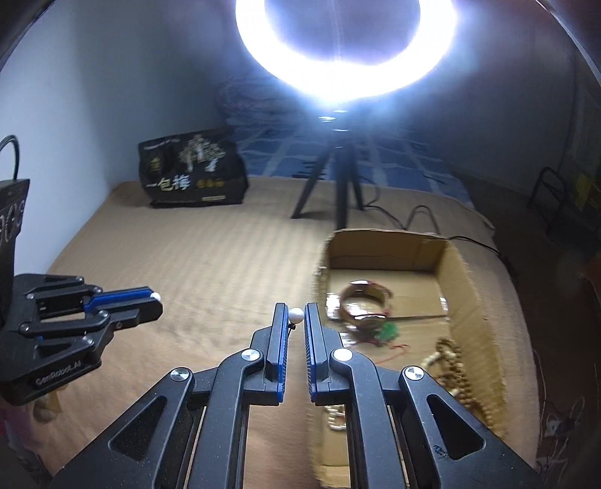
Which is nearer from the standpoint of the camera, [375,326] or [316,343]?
[316,343]

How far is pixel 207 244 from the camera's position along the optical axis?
359 mm

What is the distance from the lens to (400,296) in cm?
26.3

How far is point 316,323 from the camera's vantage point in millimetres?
101

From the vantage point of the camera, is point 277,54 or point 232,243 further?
point 232,243

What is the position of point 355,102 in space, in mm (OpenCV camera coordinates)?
(76, -187, 243)

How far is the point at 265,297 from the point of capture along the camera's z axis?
0.284m

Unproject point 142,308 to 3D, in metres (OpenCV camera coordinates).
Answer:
(-0.107, 0.041, 0.132)

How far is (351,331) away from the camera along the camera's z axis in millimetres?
239

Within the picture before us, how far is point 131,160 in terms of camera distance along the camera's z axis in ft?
1.885

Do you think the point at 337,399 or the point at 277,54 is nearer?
the point at 337,399

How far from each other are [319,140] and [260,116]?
0.388m

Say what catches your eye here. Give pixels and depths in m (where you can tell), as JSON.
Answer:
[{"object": "box", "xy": [473, 293], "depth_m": 0.195}, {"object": "brown bracelet", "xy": [364, 305]}]

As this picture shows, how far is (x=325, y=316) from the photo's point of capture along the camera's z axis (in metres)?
0.249

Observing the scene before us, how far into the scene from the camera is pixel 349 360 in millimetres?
75

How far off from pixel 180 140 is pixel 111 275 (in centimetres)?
28.2

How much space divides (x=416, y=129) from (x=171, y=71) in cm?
118.5
